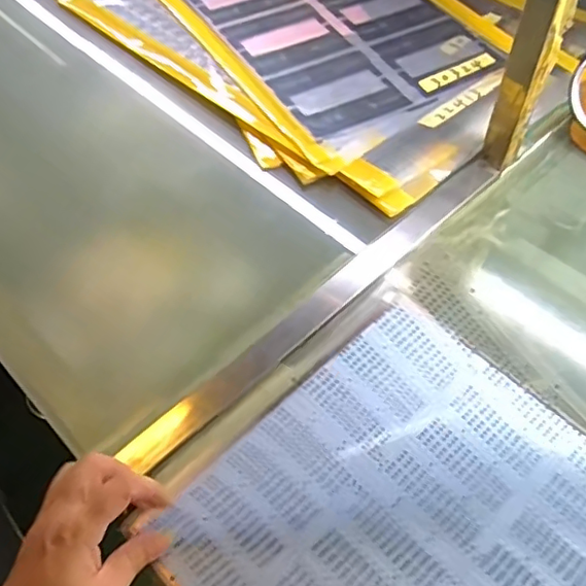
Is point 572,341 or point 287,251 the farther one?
point 287,251

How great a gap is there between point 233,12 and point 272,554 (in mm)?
691

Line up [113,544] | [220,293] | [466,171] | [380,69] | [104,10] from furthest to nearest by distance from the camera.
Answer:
[104,10] → [380,69] → [466,171] → [220,293] → [113,544]

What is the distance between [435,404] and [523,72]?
0.317 m

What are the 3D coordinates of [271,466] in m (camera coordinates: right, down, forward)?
(-0.016, 0.128, 0.437)

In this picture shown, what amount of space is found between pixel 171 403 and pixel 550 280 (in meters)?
0.359

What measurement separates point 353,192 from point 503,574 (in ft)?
1.228

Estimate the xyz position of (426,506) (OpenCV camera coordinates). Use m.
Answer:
(0.097, 0.154, 0.423)

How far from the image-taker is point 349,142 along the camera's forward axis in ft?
2.112

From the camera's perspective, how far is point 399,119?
66.7 cm

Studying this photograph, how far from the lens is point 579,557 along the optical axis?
1.323 ft

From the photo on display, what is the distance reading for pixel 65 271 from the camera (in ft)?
2.076

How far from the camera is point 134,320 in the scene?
58.2 cm

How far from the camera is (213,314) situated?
0.561 meters

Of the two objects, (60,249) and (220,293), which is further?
(60,249)

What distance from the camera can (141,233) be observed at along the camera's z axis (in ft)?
2.116

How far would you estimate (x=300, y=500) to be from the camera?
1.401 feet

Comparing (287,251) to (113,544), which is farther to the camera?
(287,251)

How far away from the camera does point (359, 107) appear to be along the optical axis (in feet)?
2.237

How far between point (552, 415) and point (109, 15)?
0.739 metres

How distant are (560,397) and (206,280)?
1.103 feet

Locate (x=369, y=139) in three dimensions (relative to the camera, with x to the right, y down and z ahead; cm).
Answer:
(8.4, -16.8, 64.8)

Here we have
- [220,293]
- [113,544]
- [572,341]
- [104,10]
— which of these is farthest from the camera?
[104,10]
